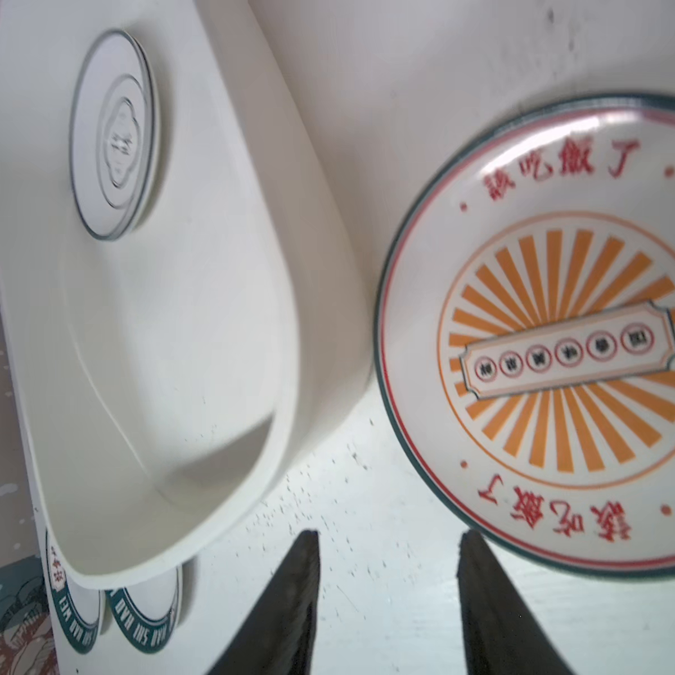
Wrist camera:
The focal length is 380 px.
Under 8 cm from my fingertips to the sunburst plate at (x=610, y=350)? Nope.
